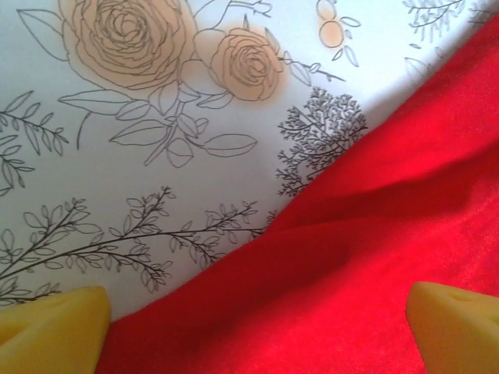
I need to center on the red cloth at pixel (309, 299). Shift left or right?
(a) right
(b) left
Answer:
(a) right
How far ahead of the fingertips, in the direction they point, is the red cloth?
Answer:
1.0 centimetres
